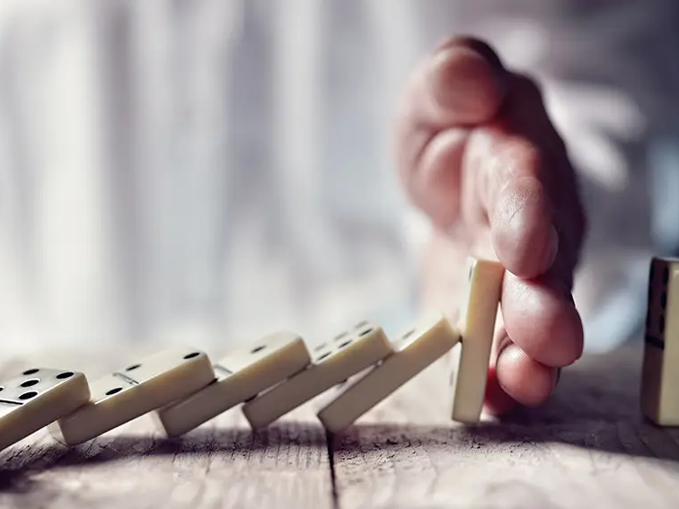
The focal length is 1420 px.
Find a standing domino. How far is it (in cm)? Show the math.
Location: (670, 341)
Edge pixels: (665, 425), (674, 258)
Apparent span = √((674 − 665)² + (425 − 258)²) = 167 px
Actual span ≈ 4.8 cm
Distance from the camera = focal length × actual span / apparent span = 1420 × 4.8 / 167 = 40.8 cm
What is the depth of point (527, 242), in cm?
38.1
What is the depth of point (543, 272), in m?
0.387
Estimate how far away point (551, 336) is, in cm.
37.6
